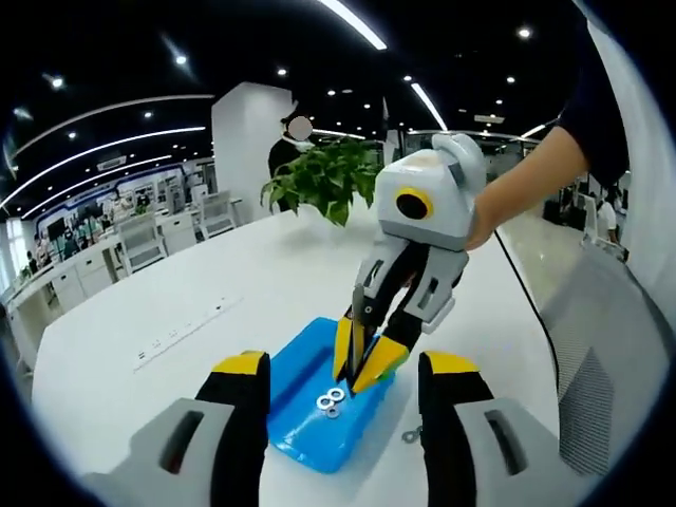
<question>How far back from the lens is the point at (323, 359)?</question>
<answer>0.272 meters from the camera.</answer>
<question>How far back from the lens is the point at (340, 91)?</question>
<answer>3.453 meters from the camera.</answer>
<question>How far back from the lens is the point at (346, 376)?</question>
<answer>0.141 meters from the camera.</answer>
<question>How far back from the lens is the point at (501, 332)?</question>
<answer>0.268 meters from the camera.</answer>
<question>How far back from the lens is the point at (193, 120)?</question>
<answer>3.273 meters from the camera.</answer>
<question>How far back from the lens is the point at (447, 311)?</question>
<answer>0.143 meters from the camera.</answer>
